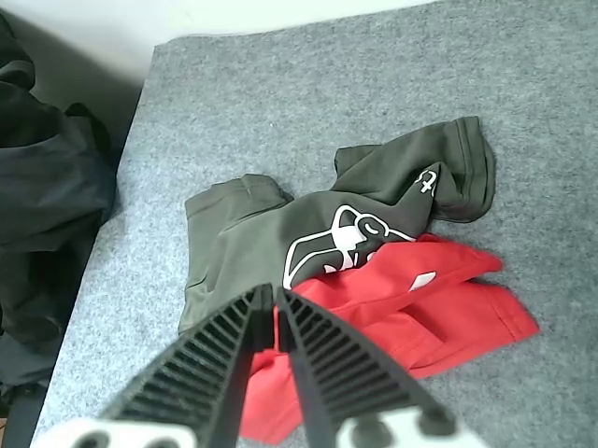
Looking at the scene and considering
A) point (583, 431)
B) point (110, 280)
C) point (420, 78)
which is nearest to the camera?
point (583, 431)

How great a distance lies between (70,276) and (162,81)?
270 millimetres

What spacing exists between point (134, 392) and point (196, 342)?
0.02 m

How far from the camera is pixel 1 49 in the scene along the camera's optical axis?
52.8 centimetres

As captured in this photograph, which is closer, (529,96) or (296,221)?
(296,221)

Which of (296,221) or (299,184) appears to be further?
(299,184)

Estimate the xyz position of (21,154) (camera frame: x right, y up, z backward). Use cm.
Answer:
(-27.6, 7.1, -42.5)

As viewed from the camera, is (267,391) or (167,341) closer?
(267,391)

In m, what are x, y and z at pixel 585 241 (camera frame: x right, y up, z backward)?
(0.212, -0.012, -0.311)

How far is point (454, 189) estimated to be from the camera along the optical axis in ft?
1.06

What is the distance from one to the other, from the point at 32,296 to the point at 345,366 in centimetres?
55.4

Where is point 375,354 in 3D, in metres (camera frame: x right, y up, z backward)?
(0.018, -0.030, -0.099)

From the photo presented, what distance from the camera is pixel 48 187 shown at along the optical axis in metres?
0.44

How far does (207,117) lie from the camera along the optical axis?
0.49 meters

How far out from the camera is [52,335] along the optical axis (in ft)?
2.08

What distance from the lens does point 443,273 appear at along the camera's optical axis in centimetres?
28.8

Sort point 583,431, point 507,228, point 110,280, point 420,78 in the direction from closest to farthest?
point 583,431, point 507,228, point 420,78, point 110,280

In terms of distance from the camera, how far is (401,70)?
41.7cm

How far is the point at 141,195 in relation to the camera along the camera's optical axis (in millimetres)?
489

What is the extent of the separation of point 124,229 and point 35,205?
0.09 meters

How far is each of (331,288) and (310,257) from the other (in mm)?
29

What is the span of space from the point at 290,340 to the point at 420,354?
0.22m

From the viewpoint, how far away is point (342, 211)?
33.1cm
